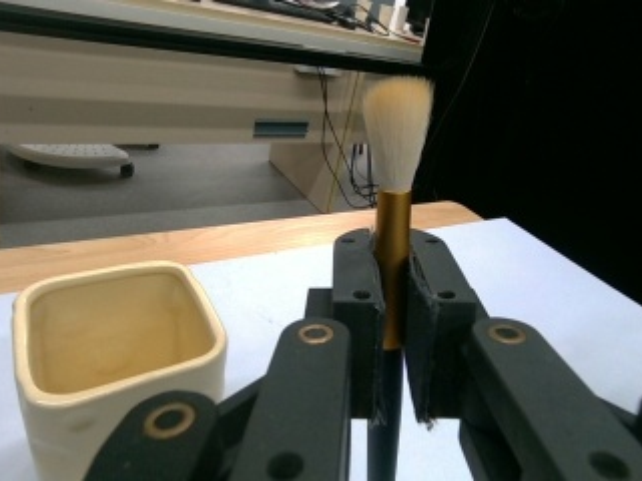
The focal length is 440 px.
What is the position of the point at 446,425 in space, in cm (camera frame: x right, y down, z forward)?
(9.3, 13.7, 31.6)

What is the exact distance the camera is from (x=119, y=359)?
261mm

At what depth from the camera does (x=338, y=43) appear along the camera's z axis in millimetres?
1471

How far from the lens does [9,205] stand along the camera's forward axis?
4.847ft

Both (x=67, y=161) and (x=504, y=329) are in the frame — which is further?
(x=67, y=161)

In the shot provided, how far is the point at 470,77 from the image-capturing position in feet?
4.60

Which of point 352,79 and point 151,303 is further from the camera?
point 352,79

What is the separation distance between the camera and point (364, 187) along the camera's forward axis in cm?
199.9

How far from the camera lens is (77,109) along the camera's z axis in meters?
1.23

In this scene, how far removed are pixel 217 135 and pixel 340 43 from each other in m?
0.52

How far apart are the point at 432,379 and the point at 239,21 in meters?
1.38

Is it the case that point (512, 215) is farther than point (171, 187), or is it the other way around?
point (171, 187)

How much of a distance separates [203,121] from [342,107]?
0.52 meters

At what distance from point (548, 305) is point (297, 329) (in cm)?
48.6

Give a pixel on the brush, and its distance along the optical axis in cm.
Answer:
(396,129), 8.8 cm

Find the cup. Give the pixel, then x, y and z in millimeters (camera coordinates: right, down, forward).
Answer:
(117, 339), at (-117, 57, 254)

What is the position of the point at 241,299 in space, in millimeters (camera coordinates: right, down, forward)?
(-71, 53, 396)

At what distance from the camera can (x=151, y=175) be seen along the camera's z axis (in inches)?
72.73

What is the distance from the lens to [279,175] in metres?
2.10
